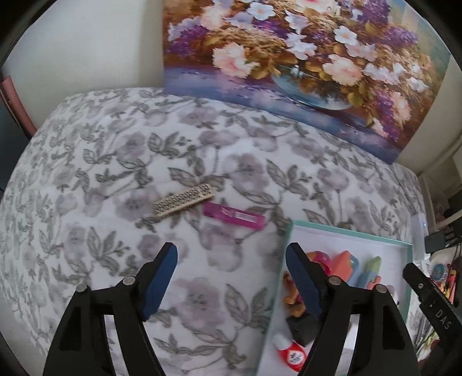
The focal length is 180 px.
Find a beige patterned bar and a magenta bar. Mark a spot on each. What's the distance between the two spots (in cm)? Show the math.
Beige patterned bar: pixel (183, 200), depth ≈ 22.5 cm
Magenta bar: pixel (234, 219), depth ≈ 22.4 cm
Offset in the image plane ≈ 7.0 cm
Depth offset = 22.5 - 22.4 = 0.1 cm
Distance = √(offset in the image plane² + depth offset²) = √(7.0² + 0.1²) = 7.0 cm
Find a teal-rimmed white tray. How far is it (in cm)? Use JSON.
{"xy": [345, 232], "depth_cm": 21.1}
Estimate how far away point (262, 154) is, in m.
0.284
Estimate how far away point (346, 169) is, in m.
0.291
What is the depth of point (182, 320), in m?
0.174
